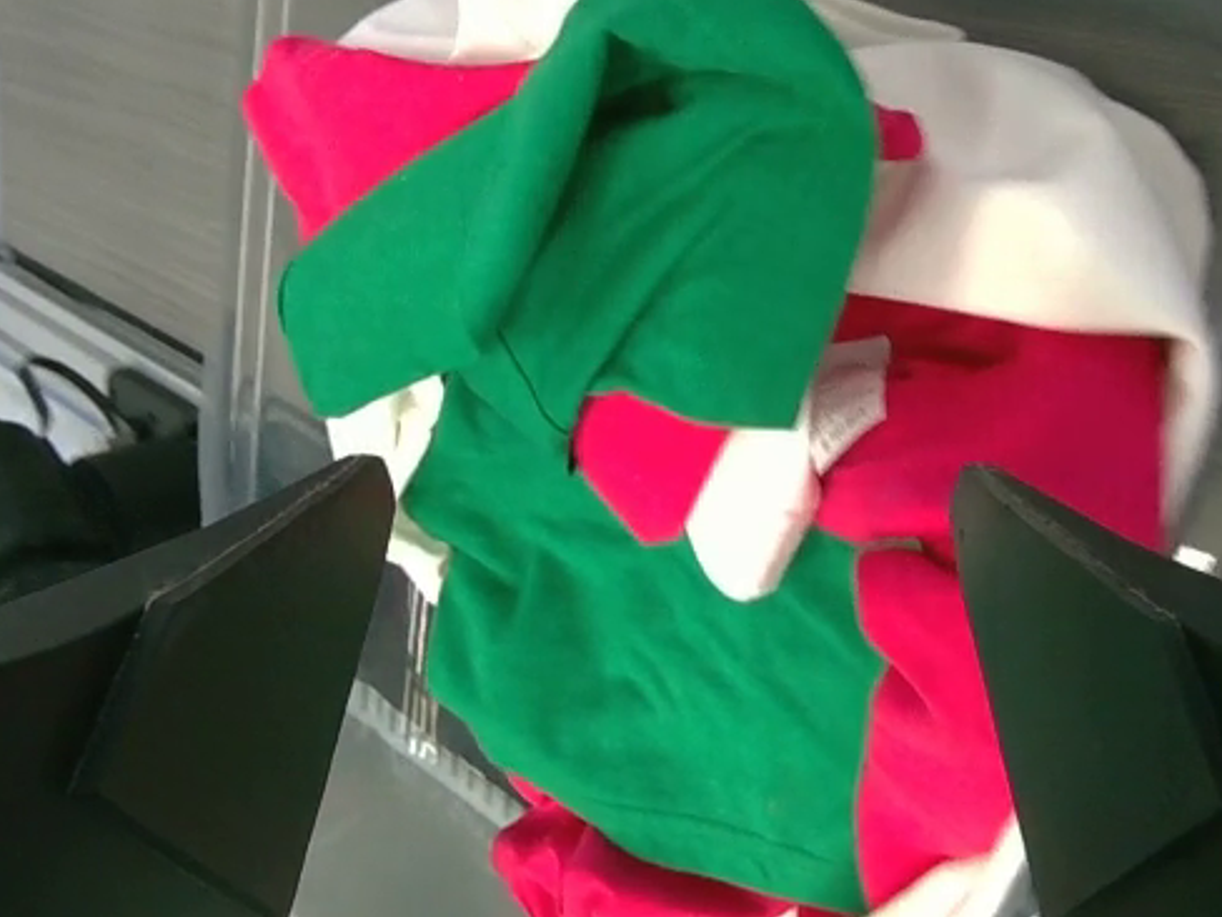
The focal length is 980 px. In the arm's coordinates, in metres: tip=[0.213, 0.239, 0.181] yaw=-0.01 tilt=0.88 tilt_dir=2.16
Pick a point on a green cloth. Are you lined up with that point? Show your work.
Green cloth: at (642, 229)
Going straight down, the gripper lands at: (898, 380)
Error right in the picture ≈ -0.041 m
Error up in the picture ≈ 0.035 m
Picture right, in the arm's axes = (cos(yaw), sin(yaw)) = (cos(-0.01), sin(-0.01)) = (1.000, -0.010)
Picture up, in the arm's axes = (-sin(yaw), cos(yaw)) = (0.010, 1.000)
Move = error right × picture right + error up × picture up = -0.041 × (1.000, -0.010) + 0.035 × (0.010, 1.000) = (-0.041, 0.035) m
New position = tip + move = (0.213, 0.239) + (-0.041, 0.035) = (0.172, 0.274) m
Length of the move = √((-0.041)² + 0.035²) = 0.054 m
Lined up (within 0.02 m)? 0.054 ≥ 0.02, so no
